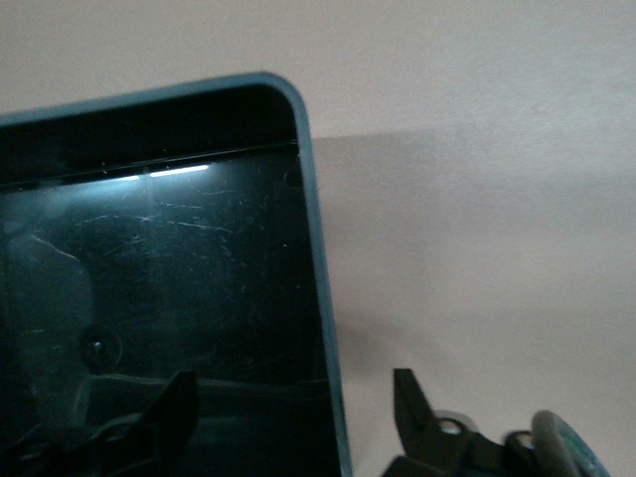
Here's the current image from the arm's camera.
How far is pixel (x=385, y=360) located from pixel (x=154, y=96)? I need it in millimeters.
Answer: approx 188 mm
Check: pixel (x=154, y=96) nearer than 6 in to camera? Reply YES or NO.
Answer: YES
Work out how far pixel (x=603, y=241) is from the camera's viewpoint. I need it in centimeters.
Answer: 21.1 cm.
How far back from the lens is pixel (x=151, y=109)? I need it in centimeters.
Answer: About 11.8 cm.
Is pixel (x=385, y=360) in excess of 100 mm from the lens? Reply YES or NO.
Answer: YES
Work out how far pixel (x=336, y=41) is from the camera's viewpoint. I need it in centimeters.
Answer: Around 20.7 cm.
